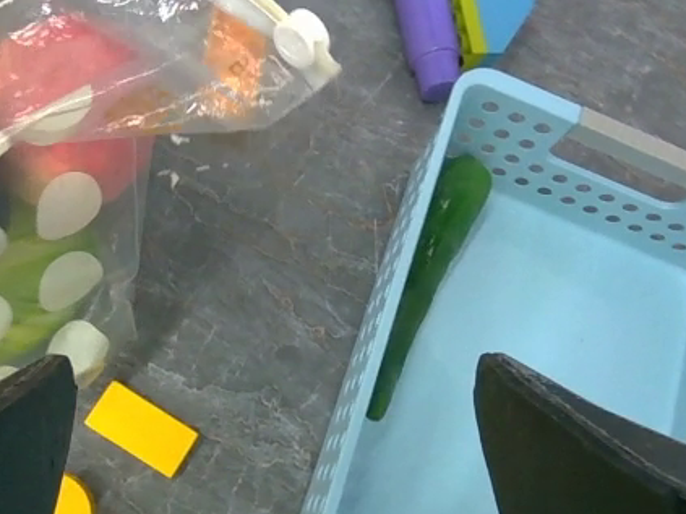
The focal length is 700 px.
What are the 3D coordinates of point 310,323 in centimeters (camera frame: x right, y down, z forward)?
(-1.8, 3.6, 38.1)

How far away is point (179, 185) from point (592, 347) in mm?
255

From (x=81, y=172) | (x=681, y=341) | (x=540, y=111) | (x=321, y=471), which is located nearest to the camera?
(x=81, y=172)

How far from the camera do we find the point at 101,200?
247 millimetres

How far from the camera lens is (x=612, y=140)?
0.36m

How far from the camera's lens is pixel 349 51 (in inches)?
17.34

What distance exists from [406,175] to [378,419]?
14.6 centimetres

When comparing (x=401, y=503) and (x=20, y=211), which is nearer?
(x=20, y=211)

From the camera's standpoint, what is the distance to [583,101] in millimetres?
475

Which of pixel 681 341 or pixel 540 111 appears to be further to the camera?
pixel 681 341

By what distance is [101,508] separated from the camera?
12.78 inches

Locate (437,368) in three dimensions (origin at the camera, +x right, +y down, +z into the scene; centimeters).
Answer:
(5.1, 6.2, 39.0)

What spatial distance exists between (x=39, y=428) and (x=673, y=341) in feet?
1.31

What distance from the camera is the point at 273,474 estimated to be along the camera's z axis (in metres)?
0.35

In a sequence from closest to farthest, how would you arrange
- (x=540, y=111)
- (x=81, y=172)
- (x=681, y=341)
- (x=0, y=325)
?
(x=81, y=172), (x=0, y=325), (x=540, y=111), (x=681, y=341)

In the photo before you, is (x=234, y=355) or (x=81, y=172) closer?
(x=81, y=172)

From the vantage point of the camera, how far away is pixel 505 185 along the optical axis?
42.1cm

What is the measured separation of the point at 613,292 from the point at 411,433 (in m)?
0.16

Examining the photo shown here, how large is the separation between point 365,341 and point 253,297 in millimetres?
70

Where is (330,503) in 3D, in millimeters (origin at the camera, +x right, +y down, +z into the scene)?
(-5, 98, 274)

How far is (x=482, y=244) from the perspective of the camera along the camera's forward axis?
42.0 centimetres

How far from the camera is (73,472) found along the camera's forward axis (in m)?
0.33
